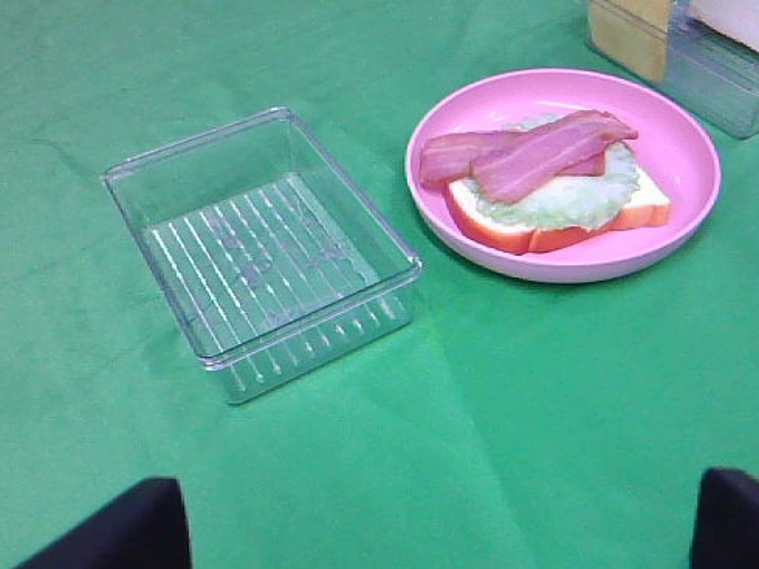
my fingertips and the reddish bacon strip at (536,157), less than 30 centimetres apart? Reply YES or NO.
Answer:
NO
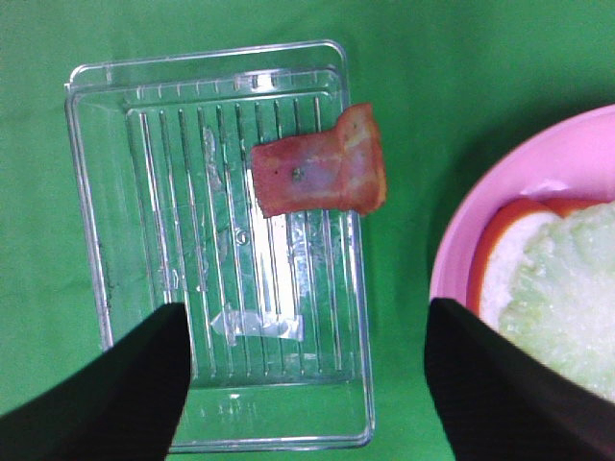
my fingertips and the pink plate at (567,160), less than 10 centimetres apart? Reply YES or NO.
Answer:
NO
